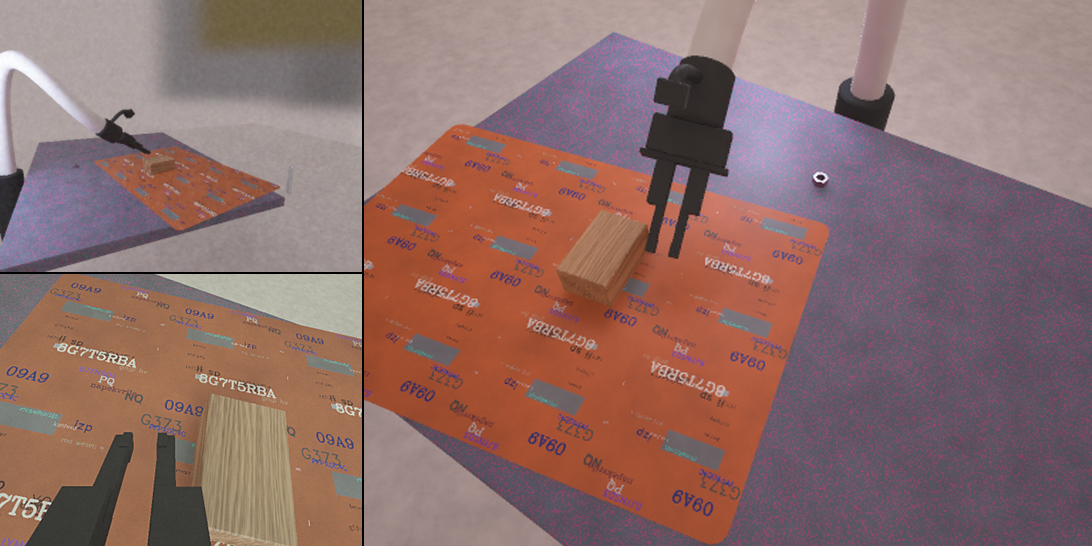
Question: Need depth of the block at (245, 475) from the camera. (in cm)
Answer: about 16.6 centimeters

Question: What is the distance between the camera and the spot at pixel (296, 305)? (in cm)
Answer: about 194.1 centimeters

Question: I'd like to know which is nearer the camera: the spot at pixel (299, 489) or the spot at pixel (128, 356).
Answer: the spot at pixel (299, 489)

Question: What depth does the camera see the spot at pixel (149, 397) at? (in cm)
Answer: about 23.7 centimeters

Question: What's the range from the camera to the spot at pixel (203, 300)? (in cm)
Answer: about 34.2 centimeters

Question: Which is nearer to the camera, would you say: the spot at pixel (326, 541) or the spot at pixel (296, 283)?
Answer: the spot at pixel (326, 541)

Question: If you measured straight from the spot at pixel (326, 541) to the block at (245, 475) with a ruler, what would you get? (in cm)
Answer: about 9.5 centimeters

